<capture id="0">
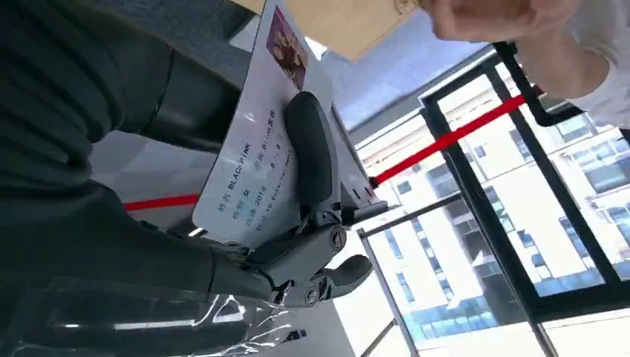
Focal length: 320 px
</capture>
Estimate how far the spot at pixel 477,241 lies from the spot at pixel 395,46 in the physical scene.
The actual distance between the spot at pixel 395,46 and the spot at pixel 477,241 is close to 7.1 ft.

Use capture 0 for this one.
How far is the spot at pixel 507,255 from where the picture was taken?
From the look of it, the spot at pixel 507,255 is 9.9 ft from the camera.

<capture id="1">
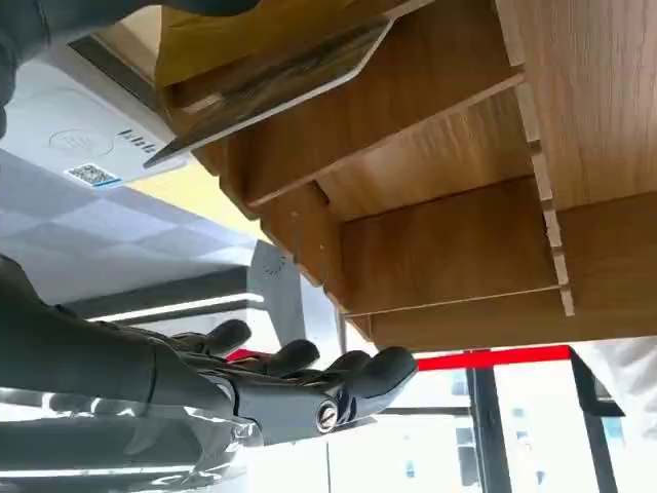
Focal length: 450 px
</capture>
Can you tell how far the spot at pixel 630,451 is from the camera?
The camera sees the spot at pixel 630,451 at a depth of 9.6 ft.

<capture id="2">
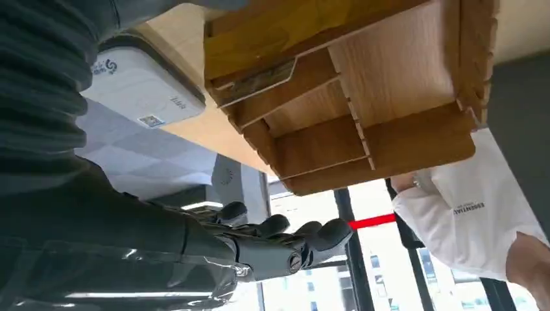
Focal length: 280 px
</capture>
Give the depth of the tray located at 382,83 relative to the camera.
From the lens, the tray located at 382,83 is about 0.9 ft away.

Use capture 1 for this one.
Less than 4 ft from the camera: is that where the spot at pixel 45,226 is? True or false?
false

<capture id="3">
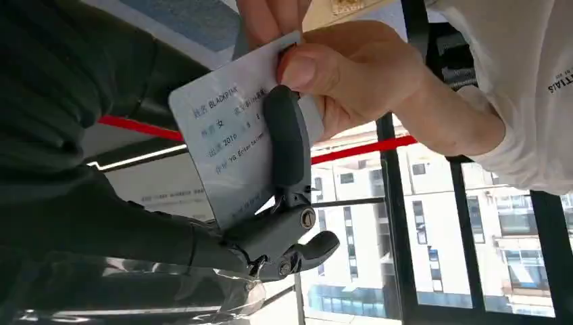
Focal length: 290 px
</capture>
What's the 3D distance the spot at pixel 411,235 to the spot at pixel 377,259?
In the real scene, the spot at pixel 411,235 and the spot at pixel 377,259 are separated by 1.6 ft, point to point.

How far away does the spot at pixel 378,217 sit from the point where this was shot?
The spot at pixel 378,217 is at a depth of 11.4 ft.

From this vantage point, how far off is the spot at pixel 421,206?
The z-distance from the camera to the spot at pixel 421,206 is 10.6 ft.

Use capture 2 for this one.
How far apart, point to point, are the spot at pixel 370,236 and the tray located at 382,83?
Straight-line distance, the spot at pixel 370,236 to the tray located at 382,83: 11.7 ft.

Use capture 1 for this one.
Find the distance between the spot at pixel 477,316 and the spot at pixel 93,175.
The distance separating the spot at pixel 477,316 and the spot at pixel 93,175 is roughly 0.7 ft.

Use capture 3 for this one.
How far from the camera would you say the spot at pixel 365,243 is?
The distance from the camera to the spot at pixel 365,243 is 11.5 ft.

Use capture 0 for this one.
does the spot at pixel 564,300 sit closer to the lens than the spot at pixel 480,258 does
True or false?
true

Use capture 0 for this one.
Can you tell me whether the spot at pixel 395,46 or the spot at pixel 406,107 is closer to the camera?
Comparing how far the spot at pixel 395,46 and the spot at pixel 406,107 are from the camera, the nearer is the spot at pixel 395,46.

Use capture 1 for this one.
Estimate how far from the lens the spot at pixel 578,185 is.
From the look of it, the spot at pixel 578,185 is 0.7 ft from the camera.

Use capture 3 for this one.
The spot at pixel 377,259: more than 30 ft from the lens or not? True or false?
false

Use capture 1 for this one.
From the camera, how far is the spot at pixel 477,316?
From the look of it, the spot at pixel 477,316 is 0.7 ft from the camera.

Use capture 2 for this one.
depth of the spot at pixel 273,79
The range from the camera to the spot at pixel 273,79 is 0.6 ft.

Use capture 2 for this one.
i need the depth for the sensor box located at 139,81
Measured from the camera, the sensor box located at 139,81 is 0.9 ft away.

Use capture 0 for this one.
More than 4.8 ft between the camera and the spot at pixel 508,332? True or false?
true

